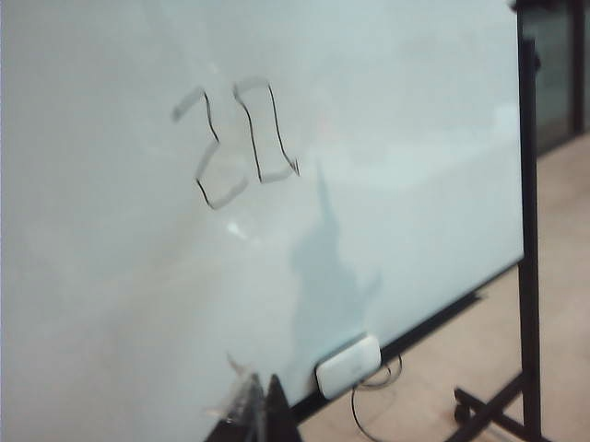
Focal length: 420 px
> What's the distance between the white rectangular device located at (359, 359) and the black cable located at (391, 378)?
104.5 cm.
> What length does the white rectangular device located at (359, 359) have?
12.8 cm.
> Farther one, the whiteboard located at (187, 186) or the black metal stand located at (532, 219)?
The black metal stand.
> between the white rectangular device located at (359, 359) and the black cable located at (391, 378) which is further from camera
The black cable.
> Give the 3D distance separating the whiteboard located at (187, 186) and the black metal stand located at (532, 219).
80.3 cm.
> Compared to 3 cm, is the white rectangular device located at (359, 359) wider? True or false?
True.
